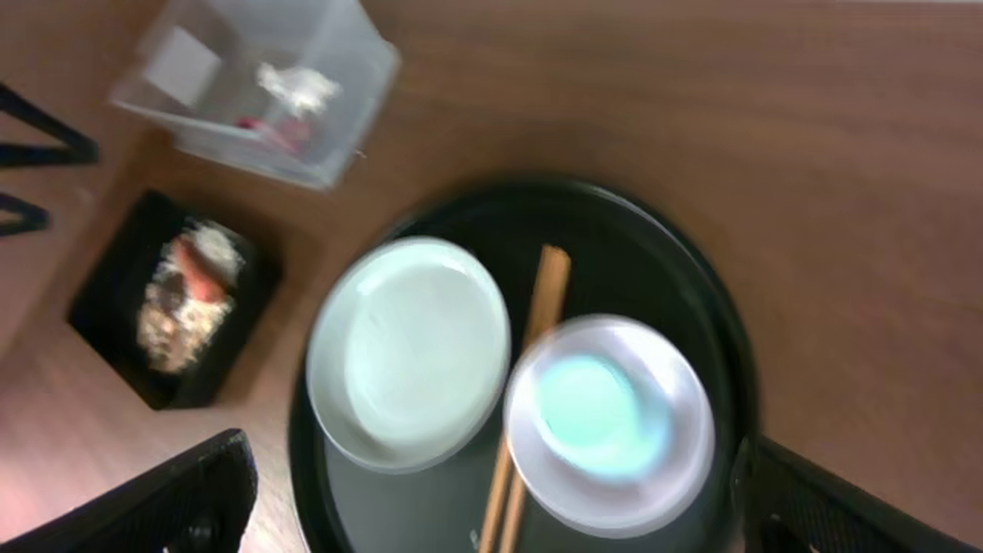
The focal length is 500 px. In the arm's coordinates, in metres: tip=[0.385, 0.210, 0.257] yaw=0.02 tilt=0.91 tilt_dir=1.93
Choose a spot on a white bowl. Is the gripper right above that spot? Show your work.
White bowl: at (407, 351)
Where the gripper would land: (642, 483)
Offset right in the picture ≈ -0.188 m
Offset up in the picture ≈ 0.105 m
Picture right, in the arm's axes = (cos(yaw), sin(yaw)) = (cos(0.02), sin(0.02)) = (1.000, 0.020)
Picture up, in the arm's axes = (-sin(yaw), cos(yaw)) = (-0.020, 1.000)
Move = offset right × picture right + offset up × picture up = -0.188 × (1.000, 0.020) + 0.105 × (-0.020, 1.000) = (-0.190, 0.101) m
Goal = tip + move = (0.385, 0.210) + (-0.190, 0.101) = (0.195, 0.311) m
Length of the move = √((-0.190)² + 0.101²) = 0.215 m
Lined up (within 0.02 m)? 0.215 ≥ 0.02, so no
